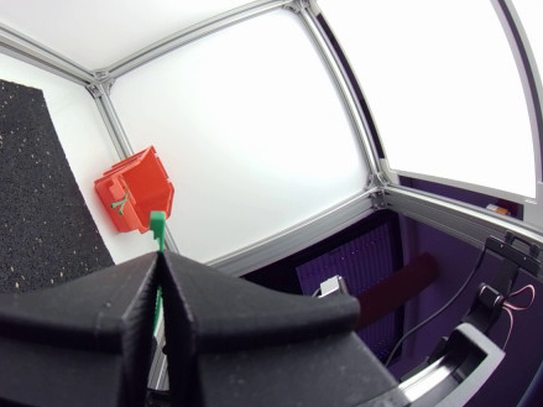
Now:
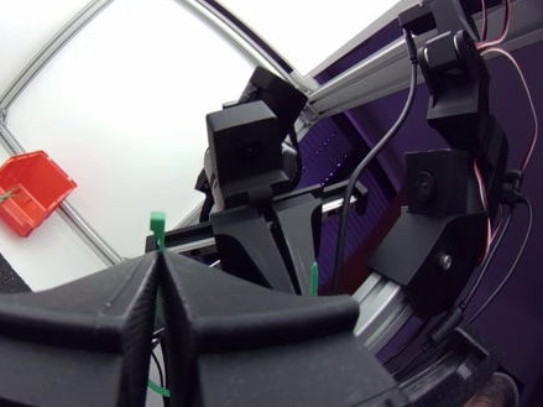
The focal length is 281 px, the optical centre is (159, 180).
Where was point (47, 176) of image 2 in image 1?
[152, 175]
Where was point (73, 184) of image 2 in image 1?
[171, 188]
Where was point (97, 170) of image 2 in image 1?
[189, 175]
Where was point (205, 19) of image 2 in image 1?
[332, 75]
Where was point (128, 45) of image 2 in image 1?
[258, 69]
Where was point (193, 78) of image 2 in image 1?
[304, 127]
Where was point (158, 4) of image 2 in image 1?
[297, 40]
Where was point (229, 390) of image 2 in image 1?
on the gripper
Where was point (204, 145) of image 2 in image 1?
[290, 190]
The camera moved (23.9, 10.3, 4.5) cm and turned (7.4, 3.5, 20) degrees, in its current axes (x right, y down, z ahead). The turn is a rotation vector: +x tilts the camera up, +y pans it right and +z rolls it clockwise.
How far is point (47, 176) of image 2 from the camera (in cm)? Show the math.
In image 1: (152, 175)
Lens distortion: too large to triangulate
Depth ≈ 72.0 cm
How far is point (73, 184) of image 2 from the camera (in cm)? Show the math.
In image 1: (171, 188)
Lens distortion: small
Corrected for the turn = (171, 188) rotated by (-7.4, -3.5, -20) degrees = (163, 222)
Disparity in x = 163 - 73 = 90 px
Pixels from centre = 163 - 159 = 4 px
Depth = (focal length · move right - pixels from centre · move ahead) / disparity = (281 · 23.9 - 4 · 4.5) / 90 = (6715.9 - 18) / 90 = 6697.9 / 90 = 74.4 cm
